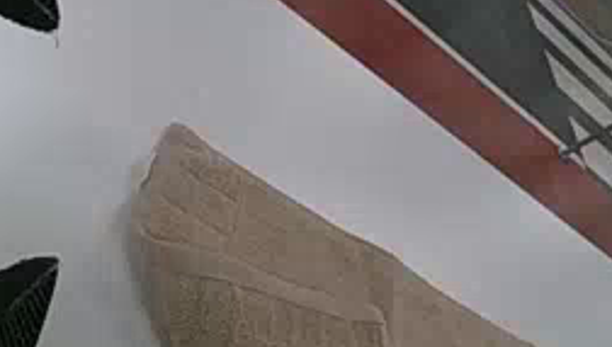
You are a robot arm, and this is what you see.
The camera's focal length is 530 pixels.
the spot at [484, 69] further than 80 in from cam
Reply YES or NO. YES
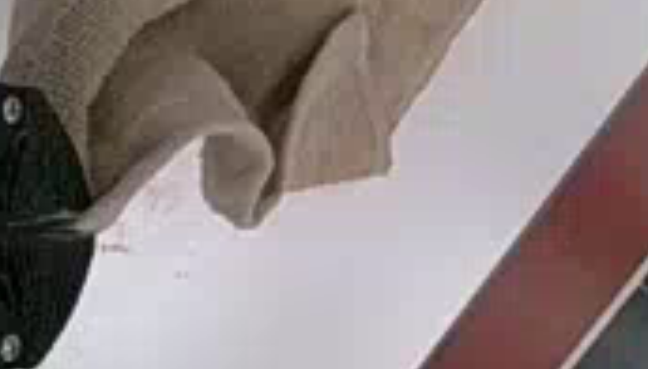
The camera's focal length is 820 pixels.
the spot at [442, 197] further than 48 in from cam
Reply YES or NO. NO
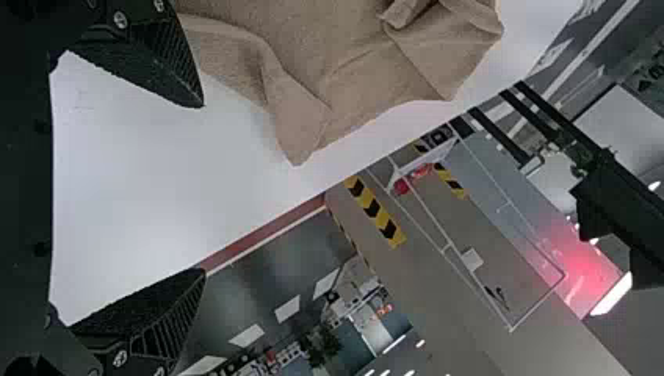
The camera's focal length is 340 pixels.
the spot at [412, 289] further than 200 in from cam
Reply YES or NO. NO
